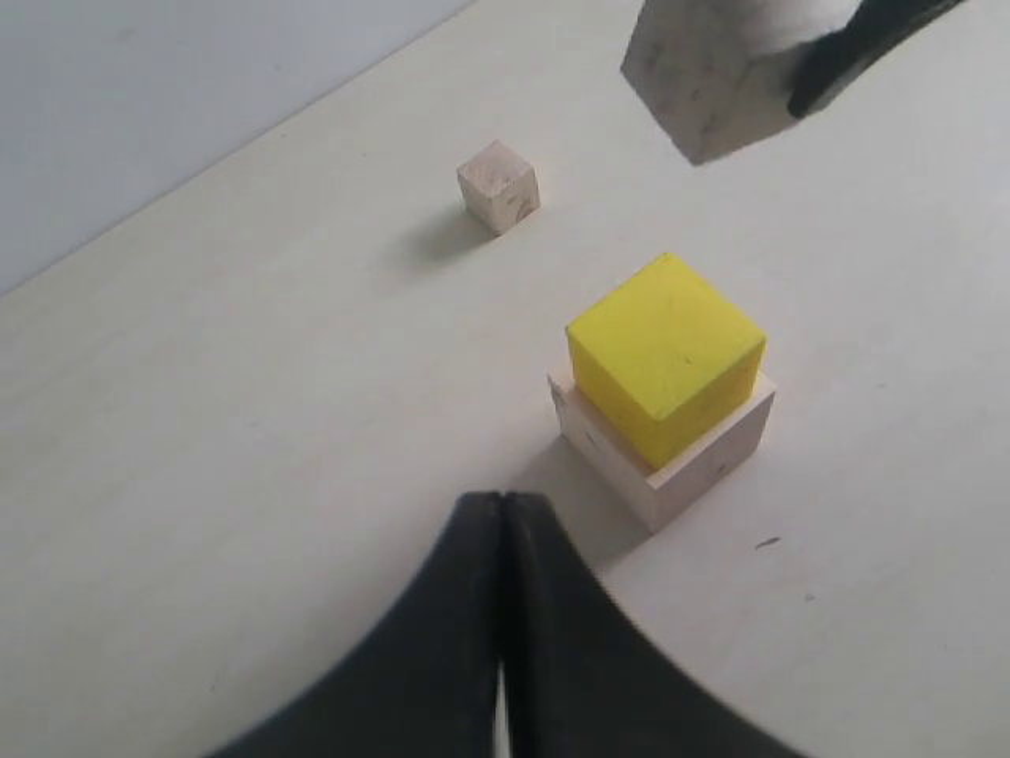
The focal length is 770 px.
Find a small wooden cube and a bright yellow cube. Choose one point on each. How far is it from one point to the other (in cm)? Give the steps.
Small wooden cube: at (499, 188), depth: about 51.3 cm
Bright yellow cube: at (668, 354), depth: about 32.2 cm
Gap in the image plane: about 12.8 cm
Depth gap = 51.3 - 32.2 = 19.1 cm
Total distance = sqrt(gap in the image plane^2 + depth gap^2) = sqrt(12.8^2 + 19.1^2) = 23.0 cm
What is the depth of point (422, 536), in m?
0.448
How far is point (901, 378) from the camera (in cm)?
44.7
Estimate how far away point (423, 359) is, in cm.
50.6
